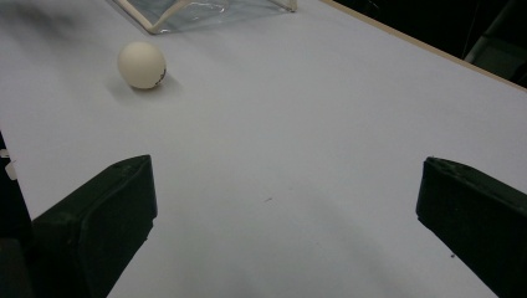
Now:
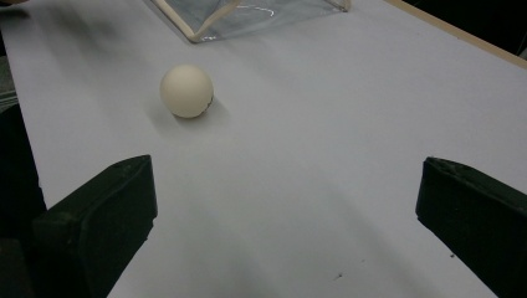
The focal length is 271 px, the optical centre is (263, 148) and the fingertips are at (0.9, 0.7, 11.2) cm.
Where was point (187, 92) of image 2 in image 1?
[141, 64]
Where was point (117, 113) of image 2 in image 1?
[78, 87]
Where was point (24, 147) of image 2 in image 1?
out of view
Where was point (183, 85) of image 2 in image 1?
[137, 58]
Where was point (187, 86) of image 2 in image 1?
[141, 59]
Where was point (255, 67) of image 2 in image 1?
[207, 53]
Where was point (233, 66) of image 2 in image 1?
[187, 52]
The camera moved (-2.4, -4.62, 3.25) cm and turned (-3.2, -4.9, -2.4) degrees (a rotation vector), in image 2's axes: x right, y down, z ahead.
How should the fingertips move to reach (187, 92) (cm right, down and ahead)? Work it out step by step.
Same point in image 1: (141, 64)
Lens distortion: small
With the camera's turn undone = (141, 64) rotated by (3.2, 4.9, 2.4) degrees = (170, 46)
Parallax in y = 46 − 92 = -46 px
Pixels from centre = 46 − 148 = -102 px
Depth = (focal length × move down − pixels from centre × move ahead) ÷ parallax = (271 × (-4.62) − (-102) × 3.25) ÷ (-46) = (-1252.02 − (-331.5)) ÷ (-46) = -920.52 ÷ (-46) = 20.0 cm
Right of the camera = (x − centre x) × depth ÷ focal length = (187 − 263) × 20.0 ÷ 271 = -5.6 cm
Down from the camera = (y − centre y) × depth ÷ focal length = (92 − 148) × 20.0 ÷ 271 = -4.1 cm
From the fingertips = (right, down, depth) − fingertips = (-5.6, -4.1, 20.0) − (0.9, 0.7, 11.2) = (-6.5, -4.8, 8.8) cm
Would the fingertips close on that exact spot? no
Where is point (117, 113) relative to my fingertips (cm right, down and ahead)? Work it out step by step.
Same point in image 1: (78, 87)
Lens distortion: small
With the camera's turn undone = (78, 87) rotated by (3.2, 4.9, 2.4) degrees = (111, 68)
Parallax in y = 68 − 113 = -45 px
Pixels from centre = 68 − 148 = -80 px
Depth = (focal length × move down − pixels from centre × move ahead) ÷ parallax = (271 × (-4.62) − (-80) × 3.25) ÷ (-45) = (-1252.02 − (-260)) ÷ (-45) = -992.02 ÷ (-45) = 22.0 cm
Right of the camera = (x − centre x) × depth ÷ focal length = (117 − 263) × 22.0 ÷ 271 = -11.9 cm
Down from the camera = (y − centre y) × depth ÷ focal length = (113 − 148) × 22.0 ÷ 271 = -2.8 cm
From the fingertips = (right, down, depth) − fingertips = (-11.9, -2.8, 22.0) − (0.9, 0.7, 11.2) = (-12.8, -3.5, 10.8) cm
Would the fingertips close on that exact spot? no
